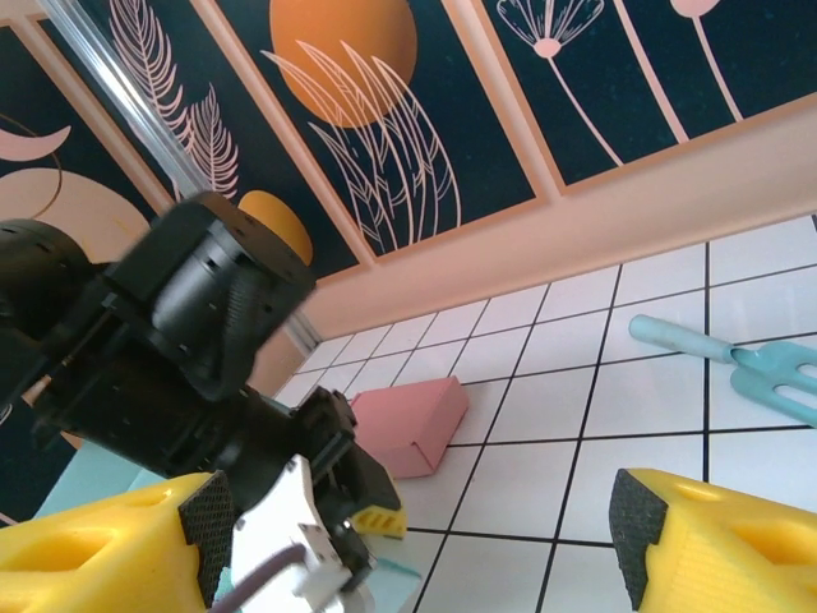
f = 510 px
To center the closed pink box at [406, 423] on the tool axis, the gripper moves 0.5 cm left and 26.8 cm down.
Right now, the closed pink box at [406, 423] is 44.3 cm from the gripper tips.
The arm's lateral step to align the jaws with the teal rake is 26.4 cm right.
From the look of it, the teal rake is 40.9 cm from the camera.
